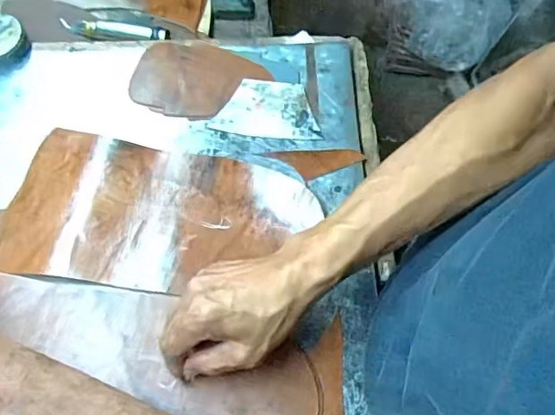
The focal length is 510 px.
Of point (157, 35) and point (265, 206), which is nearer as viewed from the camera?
point (265, 206)

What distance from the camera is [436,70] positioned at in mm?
1738

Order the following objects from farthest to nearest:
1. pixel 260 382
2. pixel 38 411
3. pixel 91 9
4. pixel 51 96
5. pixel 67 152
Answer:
pixel 91 9, pixel 51 96, pixel 67 152, pixel 260 382, pixel 38 411

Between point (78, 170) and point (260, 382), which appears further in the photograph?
point (78, 170)

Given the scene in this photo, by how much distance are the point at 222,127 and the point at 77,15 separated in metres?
0.281

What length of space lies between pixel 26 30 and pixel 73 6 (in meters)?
0.077

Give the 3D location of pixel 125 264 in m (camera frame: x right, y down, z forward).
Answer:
(-0.141, 0.053, 0.473)

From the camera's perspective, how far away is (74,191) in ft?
1.643

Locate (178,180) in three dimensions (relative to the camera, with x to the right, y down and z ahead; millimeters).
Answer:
(-101, -28, 521)

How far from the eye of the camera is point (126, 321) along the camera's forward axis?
444 mm

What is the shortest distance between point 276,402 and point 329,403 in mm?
45

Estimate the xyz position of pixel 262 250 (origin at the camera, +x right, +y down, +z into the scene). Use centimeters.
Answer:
(-1.4, 4.1, 48.2)

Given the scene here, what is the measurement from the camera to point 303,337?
44.8 centimetres

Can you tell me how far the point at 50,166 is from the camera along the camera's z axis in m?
0.520

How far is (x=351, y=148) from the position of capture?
1.785 feet

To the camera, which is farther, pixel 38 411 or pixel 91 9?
pixel 91 9

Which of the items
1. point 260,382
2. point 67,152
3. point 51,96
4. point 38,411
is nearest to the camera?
point 38,411

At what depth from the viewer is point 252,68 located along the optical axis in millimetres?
590

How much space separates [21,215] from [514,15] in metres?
1.594

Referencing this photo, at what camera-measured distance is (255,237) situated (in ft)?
1.605

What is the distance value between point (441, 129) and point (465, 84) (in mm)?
1513

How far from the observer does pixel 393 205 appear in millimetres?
366

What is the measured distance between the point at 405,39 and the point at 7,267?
1562 mm
